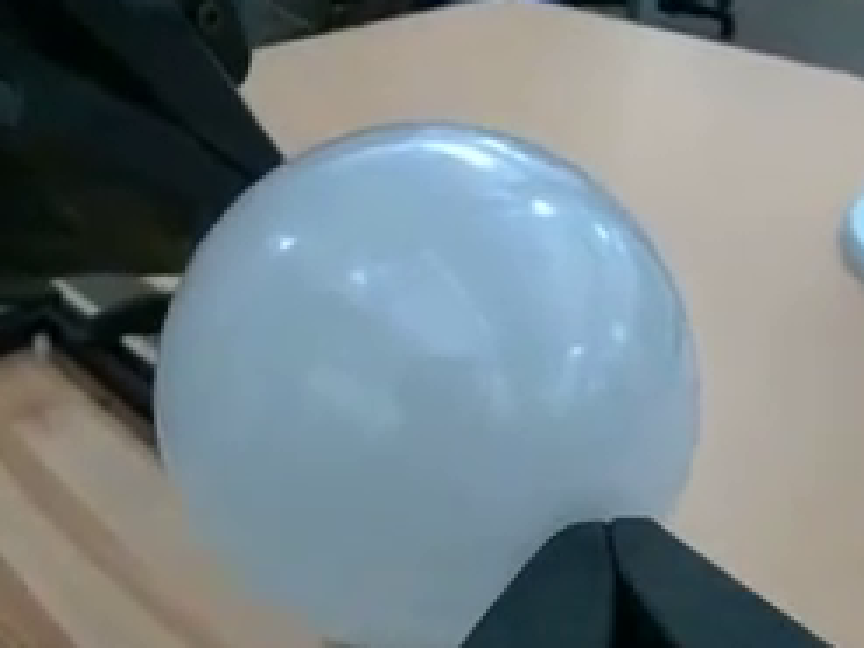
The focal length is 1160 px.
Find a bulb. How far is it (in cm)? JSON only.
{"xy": [428, 397], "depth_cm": 12.1}
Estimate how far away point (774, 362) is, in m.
0.673
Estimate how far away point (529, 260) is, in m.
0.128
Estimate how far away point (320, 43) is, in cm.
128.9
